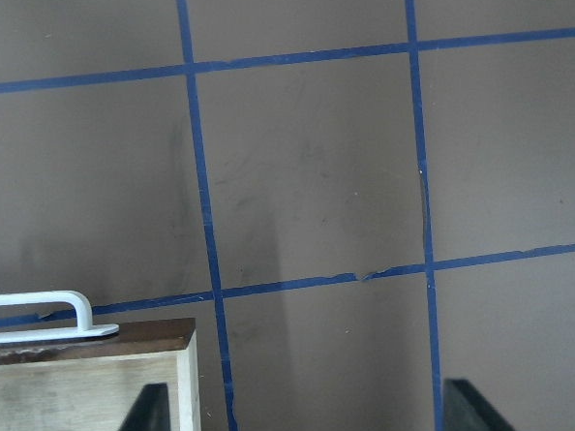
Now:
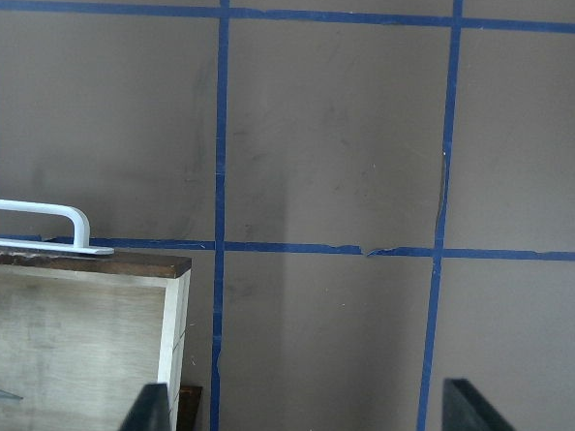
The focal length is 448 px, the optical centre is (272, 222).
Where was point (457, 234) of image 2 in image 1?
[445, 246]
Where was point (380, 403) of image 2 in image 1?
[397, 421]
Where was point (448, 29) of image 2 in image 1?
[406, 54]
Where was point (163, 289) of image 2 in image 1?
[173, 357]
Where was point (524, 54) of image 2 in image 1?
[480, 68]
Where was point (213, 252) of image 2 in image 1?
[212, 301]
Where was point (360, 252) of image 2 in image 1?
[355, 278]
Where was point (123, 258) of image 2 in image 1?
[129, 334]
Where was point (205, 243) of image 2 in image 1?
[203, 294]
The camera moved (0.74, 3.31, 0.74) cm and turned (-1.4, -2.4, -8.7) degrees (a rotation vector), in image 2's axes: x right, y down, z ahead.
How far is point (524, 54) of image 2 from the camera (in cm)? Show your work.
Match in image 1: (480, 68)
Lens distortion: small
Corrected for the turn = (480, 68) rotated by (1.4, 2.4, 8.7) degrees = (528, 88)
Parallax in y = 88 - 54 = 34 px
Pixels from centre = 88 - 222 = -134 px
Depth = (focal length × move down - pixels from centre × move ahead) / parallax = (448 × 3.31 - (-134) × 0.74) / 34 = (1482.88 - (-99.16)) / 34 = 1582.04 / 34 = 46.5 cm
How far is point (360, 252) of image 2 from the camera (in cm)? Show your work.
Match in image 1: (355, 278)
Lens distortion: small
Corrected for the turn = (355, 278) rotated by (1.4, 2.4, 8.7) degrees = (366, 281)
Parallax in y = 281 - 252 = 29 px
Pixels from centre = 281 - 222 = 59 px
Depth = (focal length × move down - pixels from centre × move ahead) / parallax = (448 × 3.31 - 59 × 0.74) / 29 = (1482.88 - 43.66) / 29 = 1439.22 / 29 = 49.6 cm
